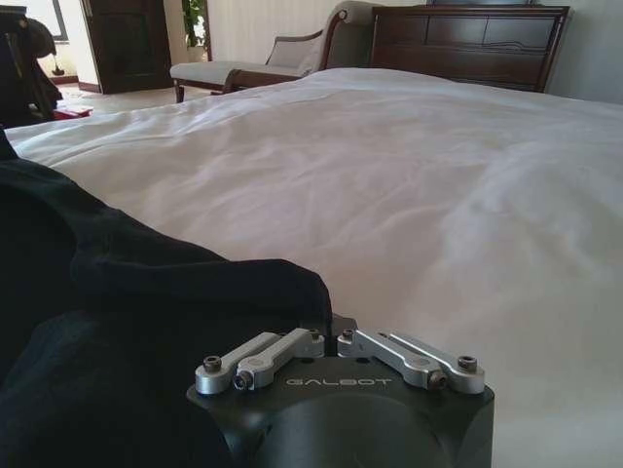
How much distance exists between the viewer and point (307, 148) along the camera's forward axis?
497 millimetres

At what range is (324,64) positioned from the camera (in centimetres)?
266.0

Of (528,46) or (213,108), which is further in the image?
(528,46)

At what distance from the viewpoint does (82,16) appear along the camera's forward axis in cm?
388.6

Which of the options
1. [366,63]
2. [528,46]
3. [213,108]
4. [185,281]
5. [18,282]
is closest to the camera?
[185,281]

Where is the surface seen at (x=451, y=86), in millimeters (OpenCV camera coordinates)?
(376, -393, 987)

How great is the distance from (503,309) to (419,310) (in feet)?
0.170

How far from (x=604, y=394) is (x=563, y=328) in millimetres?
43

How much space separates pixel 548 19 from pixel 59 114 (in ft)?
11.244

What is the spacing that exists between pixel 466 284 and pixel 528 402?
87 mm

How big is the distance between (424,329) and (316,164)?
26.5 centimetres

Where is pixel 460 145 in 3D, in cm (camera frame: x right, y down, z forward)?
(20.9, -12.4, 51.6)

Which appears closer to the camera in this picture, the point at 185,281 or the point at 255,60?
the point at 185,281

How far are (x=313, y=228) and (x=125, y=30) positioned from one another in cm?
493.9

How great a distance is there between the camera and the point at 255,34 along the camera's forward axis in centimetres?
375.6

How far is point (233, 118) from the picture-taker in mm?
598

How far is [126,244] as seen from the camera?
0.822 ft

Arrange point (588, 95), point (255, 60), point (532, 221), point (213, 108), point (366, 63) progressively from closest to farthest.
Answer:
point (532, 221), point (213, 108), point (588, 95), point (366, 63), point (255, 60)

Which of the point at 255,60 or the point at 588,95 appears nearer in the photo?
the point at 588,95

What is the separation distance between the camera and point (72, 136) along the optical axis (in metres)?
0.540

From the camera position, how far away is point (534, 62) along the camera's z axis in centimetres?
218.9

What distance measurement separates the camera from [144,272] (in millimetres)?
219

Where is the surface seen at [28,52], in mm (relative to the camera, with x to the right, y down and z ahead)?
(-1995, -1328, 2717)
